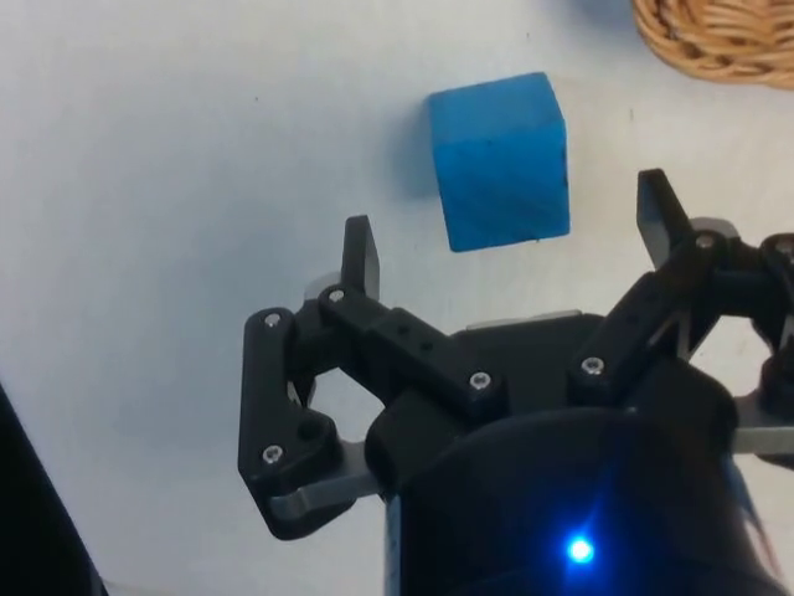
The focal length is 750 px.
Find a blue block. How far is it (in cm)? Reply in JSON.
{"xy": [499, 160], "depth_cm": 28.1}
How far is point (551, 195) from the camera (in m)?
0.290
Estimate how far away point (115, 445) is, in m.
0.449
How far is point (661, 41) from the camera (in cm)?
24.7
